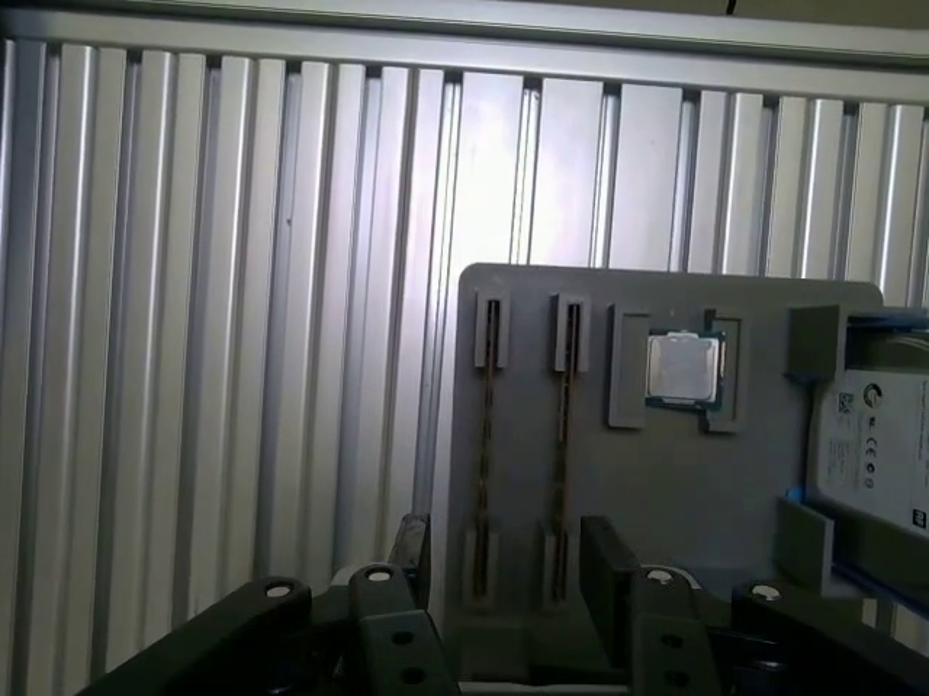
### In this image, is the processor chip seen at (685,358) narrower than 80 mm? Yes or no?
Yes

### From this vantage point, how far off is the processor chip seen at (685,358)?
265 mm

